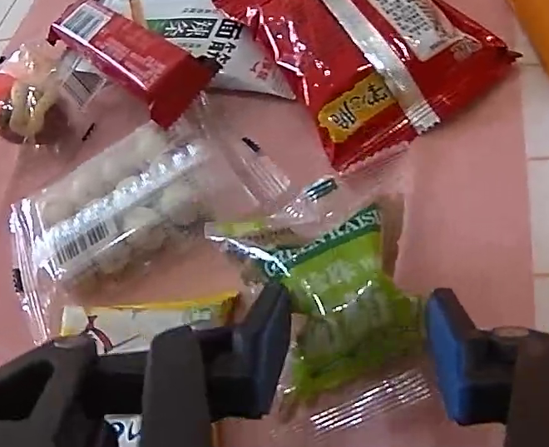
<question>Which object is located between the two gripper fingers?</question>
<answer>A green packet is located between the two gripper fingers.</answer>
<question>Which is further into the scene, point (x=307, y=7) or point (x=33, y=10)?</question>
<answer>Point (x=33, y=10)</answer>
<question>From this vantage point, how far off is point (x=18, y=204)?</question>
<answer>Approx. 27.2 centimeters</answer>
<question>Compared with point (x=314, y=219), is the green raisin packet at (x=350, y=302) farther from the camera?</question>
<answer>No</answer>
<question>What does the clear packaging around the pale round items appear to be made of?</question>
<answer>It appears to be made of transparent plastic.</answer>
<question>How far from point (x=359, y=195) is the green raisin packet at (x=350, y=302)?</question>
<answer>Approx. 7.5 centimeters</answer>
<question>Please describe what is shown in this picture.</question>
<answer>The picture shows a dark two-fingered gripper positioned around a small green packet, with several other packaged snacks spread over a pink surface.</answer>
